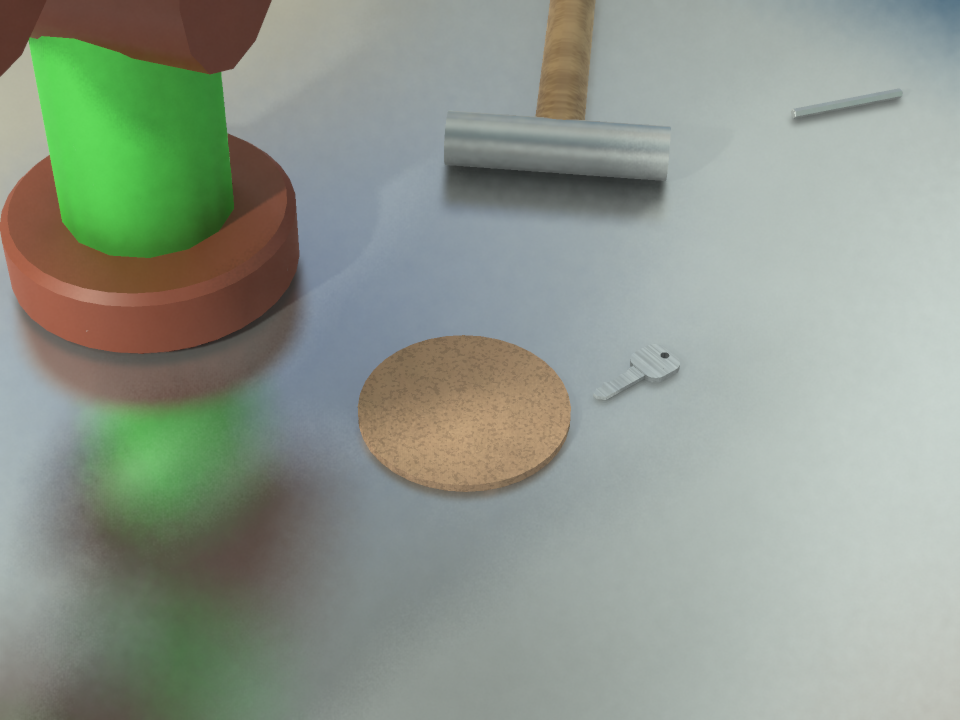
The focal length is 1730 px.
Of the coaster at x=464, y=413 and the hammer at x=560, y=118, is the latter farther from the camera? Yes
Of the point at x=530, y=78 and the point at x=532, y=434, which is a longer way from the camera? The point at x=530, y=78 is deeper.
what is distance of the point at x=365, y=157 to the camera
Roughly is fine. Approximately 87 cm.
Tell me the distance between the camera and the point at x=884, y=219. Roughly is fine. About 84 cm.
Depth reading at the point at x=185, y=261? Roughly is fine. It's roughly 75 cm from the lens.
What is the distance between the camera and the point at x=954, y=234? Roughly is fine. Roughly 83 cm from the viewpoint.
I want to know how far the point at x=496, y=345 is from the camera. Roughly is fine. 76 cm, roughly.
